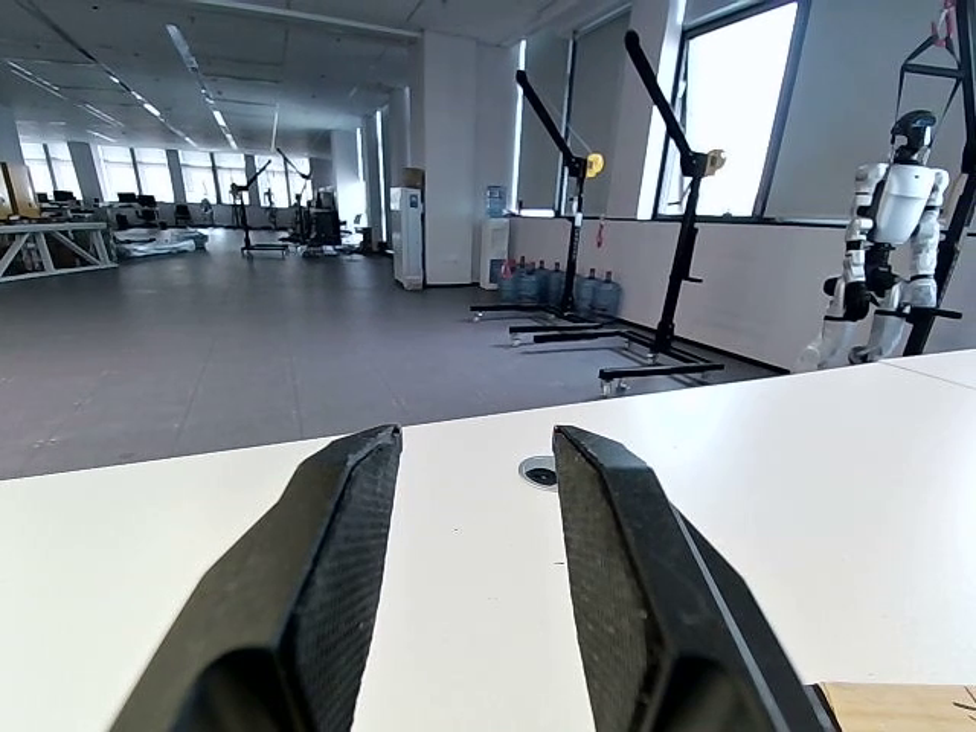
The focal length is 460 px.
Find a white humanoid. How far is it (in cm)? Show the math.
Location: (900, 194)
Edges: (845, 235), (935, 264)
Size in pixels = √((935 − 845)² + (264 − 235)²) = 95 px
True size ≈ 34.7 cm
Depth = focal length × true size ÷ size in pixels = 460 × 34.7 ÷ 95 = 168.0 cm
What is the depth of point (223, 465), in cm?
37.5
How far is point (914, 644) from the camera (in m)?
0.247
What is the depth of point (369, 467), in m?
0.079
